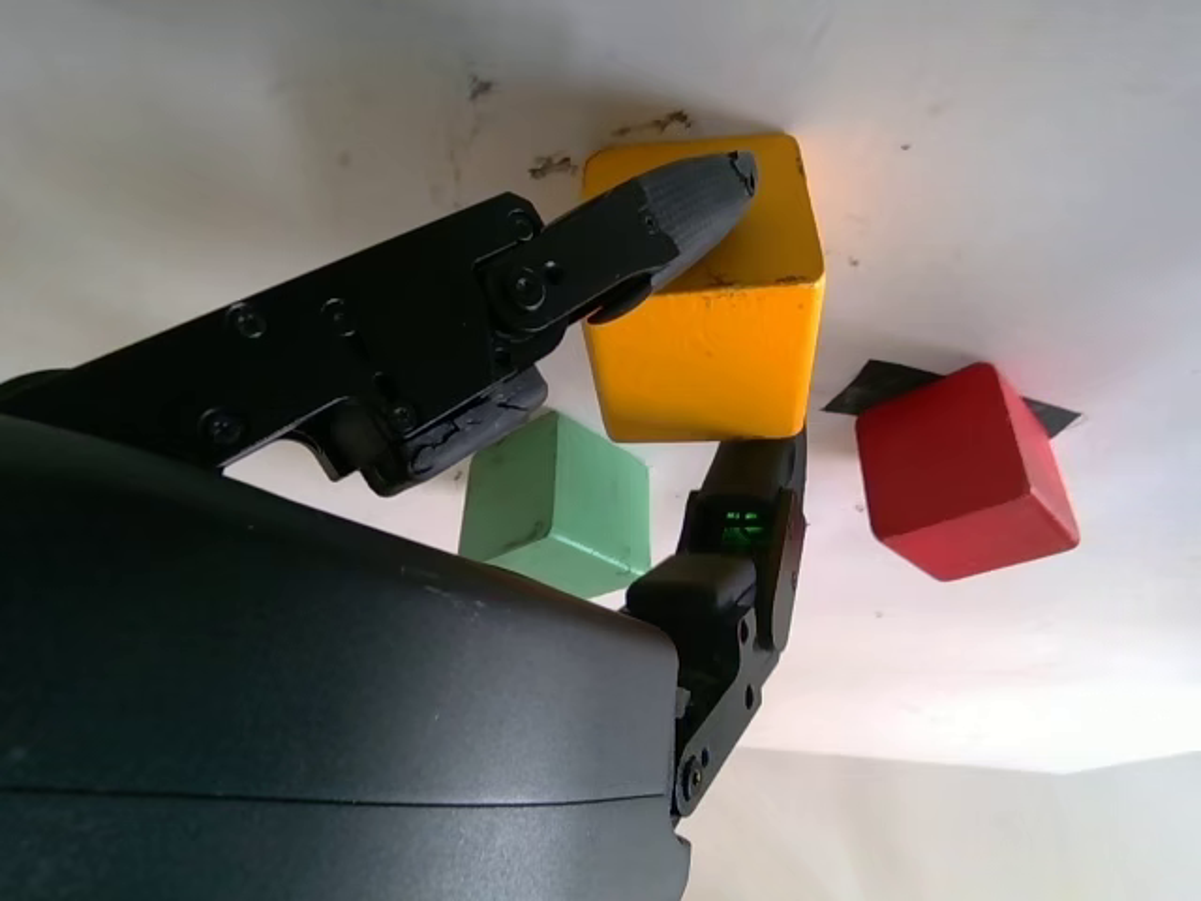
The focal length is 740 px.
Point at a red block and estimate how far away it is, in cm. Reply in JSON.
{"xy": [961, 473], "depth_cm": 21.3}
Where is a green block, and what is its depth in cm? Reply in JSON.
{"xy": [556, 511], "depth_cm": 23.2}
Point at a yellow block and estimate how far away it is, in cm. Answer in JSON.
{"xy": [710, 361], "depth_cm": 14.7}
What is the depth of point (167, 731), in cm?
5.0
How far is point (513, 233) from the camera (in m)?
0.095
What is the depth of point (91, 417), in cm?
6.7
